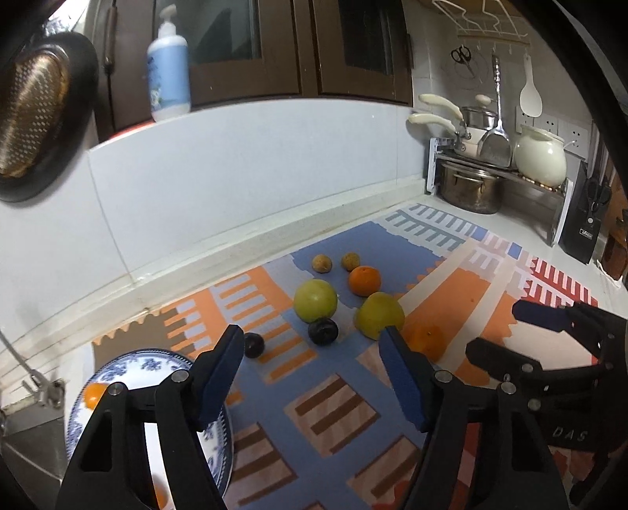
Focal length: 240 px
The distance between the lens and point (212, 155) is 28.3 cm.
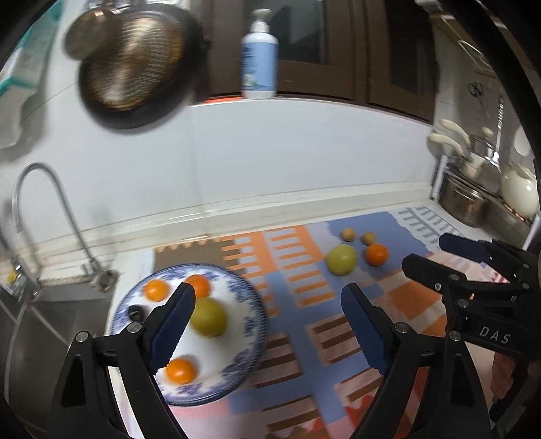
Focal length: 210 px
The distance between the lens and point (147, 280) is 27.9 cm.
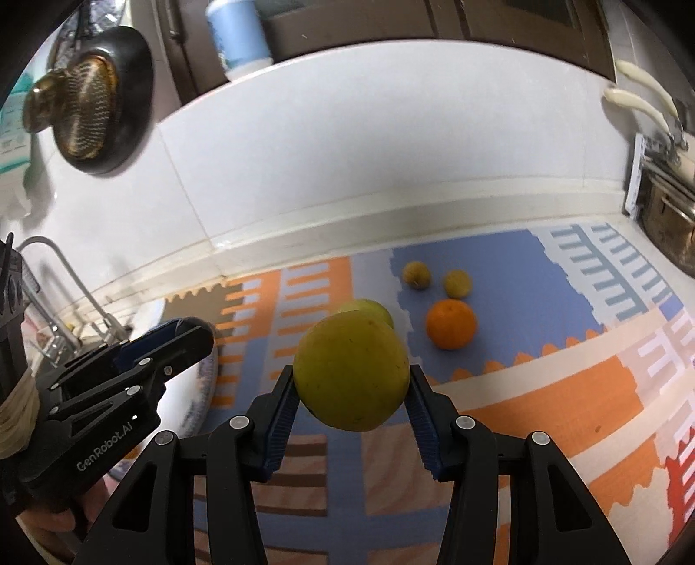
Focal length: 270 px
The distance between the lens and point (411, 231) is 32.3 cm.
